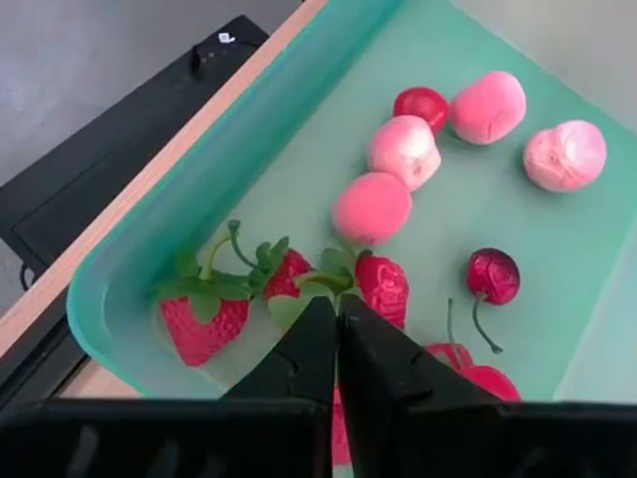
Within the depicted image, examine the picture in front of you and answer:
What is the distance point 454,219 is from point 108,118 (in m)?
0.496

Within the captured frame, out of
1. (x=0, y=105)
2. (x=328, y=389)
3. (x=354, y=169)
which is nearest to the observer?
(x=328, y=389)

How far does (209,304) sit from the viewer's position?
15.1 cm

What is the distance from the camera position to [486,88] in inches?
7.91

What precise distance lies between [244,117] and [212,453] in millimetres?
123

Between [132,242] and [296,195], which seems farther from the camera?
[296,195]

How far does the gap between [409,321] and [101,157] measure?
0.473 meters

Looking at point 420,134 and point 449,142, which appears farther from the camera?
point 449,142

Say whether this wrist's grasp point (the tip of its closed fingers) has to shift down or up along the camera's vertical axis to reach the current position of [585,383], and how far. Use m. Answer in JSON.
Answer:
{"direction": "down", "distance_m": 0.046}

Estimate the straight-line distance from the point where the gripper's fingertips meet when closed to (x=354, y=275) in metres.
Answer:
0.062

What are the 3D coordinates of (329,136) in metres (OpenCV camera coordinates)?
(0.005, -0.049, 0.205)

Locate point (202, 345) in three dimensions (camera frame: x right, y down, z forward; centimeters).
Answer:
(-4.2, 3.8, 15.1)

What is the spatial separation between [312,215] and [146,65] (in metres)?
1.105

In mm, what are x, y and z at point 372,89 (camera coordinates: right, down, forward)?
(27, -75, 217)

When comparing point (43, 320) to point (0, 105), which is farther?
point (0, 105)

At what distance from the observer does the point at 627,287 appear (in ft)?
0.721

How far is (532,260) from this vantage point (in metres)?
0.212

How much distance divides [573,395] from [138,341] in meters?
0.189

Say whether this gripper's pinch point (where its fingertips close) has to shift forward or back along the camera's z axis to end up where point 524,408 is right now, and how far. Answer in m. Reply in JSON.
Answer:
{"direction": "back", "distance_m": 0.072}

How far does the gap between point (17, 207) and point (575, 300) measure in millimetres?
547

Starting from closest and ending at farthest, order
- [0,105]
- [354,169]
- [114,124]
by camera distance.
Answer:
[354,169] → [114,124] → [0,105]

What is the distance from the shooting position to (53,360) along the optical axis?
146 millimetres

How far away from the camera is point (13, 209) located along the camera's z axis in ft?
1.564

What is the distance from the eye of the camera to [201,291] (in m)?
0.152

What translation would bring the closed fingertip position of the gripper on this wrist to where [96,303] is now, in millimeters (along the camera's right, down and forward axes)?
(-66, -3, 6)

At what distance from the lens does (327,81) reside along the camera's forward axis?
0.206m

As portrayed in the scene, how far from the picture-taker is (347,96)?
0.213 meters
